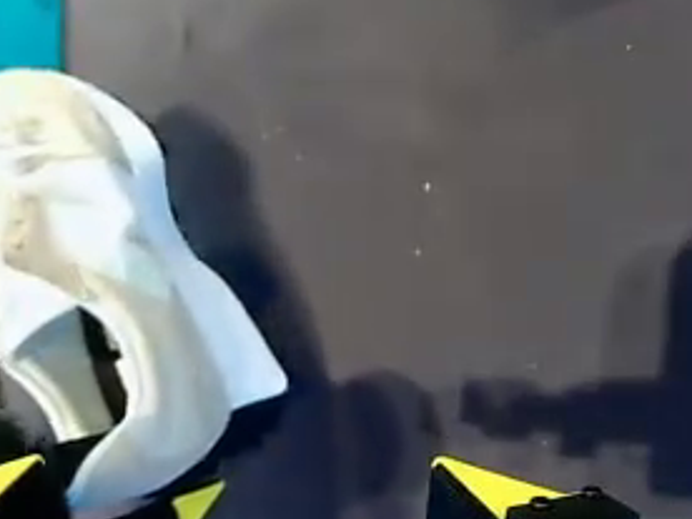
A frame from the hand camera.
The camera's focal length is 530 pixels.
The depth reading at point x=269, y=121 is 33.8 centimeters.
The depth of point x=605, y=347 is 22.1 centimeters.
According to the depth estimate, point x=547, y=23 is 24.6 centimeters from the camera.
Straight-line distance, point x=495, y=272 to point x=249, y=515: 21.7 centimeters.
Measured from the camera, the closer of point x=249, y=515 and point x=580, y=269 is point x=580, y=269.
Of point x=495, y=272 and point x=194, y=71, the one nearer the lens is point x=495, y=272.
